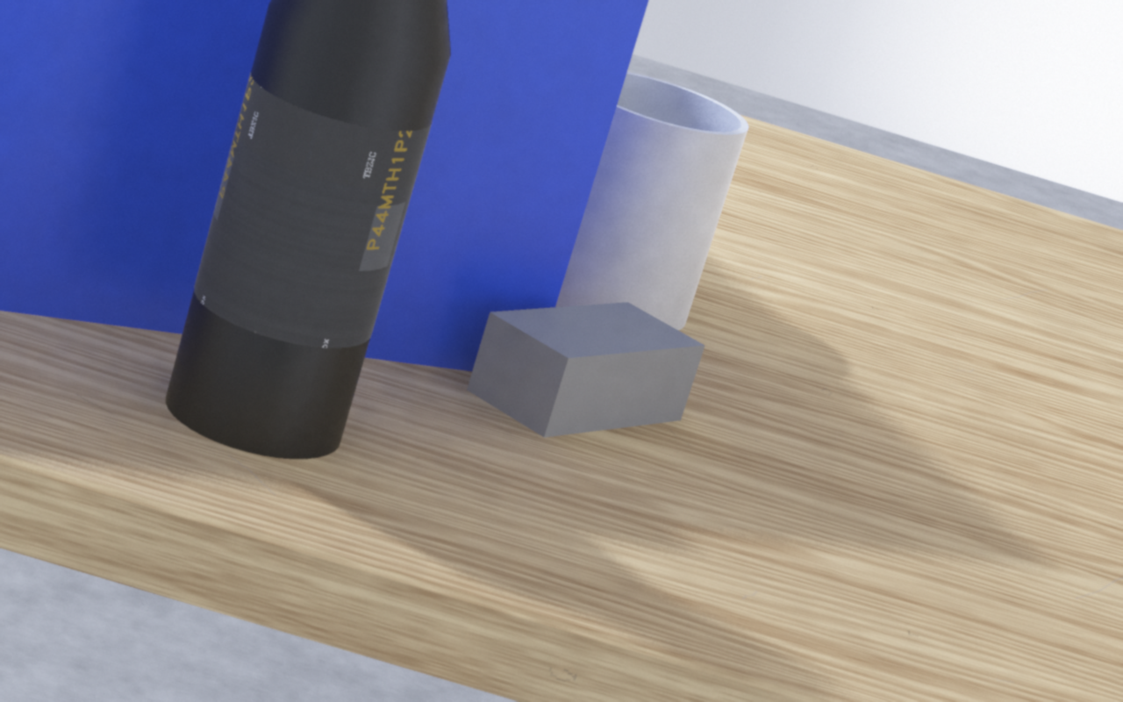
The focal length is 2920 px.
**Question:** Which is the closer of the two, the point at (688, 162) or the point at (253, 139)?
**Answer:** point at (253, 139)

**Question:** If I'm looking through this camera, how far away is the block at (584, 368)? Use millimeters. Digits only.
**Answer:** 1037

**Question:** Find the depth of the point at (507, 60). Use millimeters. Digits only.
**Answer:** 1034

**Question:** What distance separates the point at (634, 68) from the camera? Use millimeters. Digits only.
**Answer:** 5607

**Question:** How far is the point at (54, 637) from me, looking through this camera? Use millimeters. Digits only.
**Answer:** 2702

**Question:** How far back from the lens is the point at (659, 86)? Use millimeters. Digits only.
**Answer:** 1219

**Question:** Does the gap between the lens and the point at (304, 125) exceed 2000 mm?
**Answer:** No.

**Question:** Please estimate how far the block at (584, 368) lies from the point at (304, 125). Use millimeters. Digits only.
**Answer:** 172

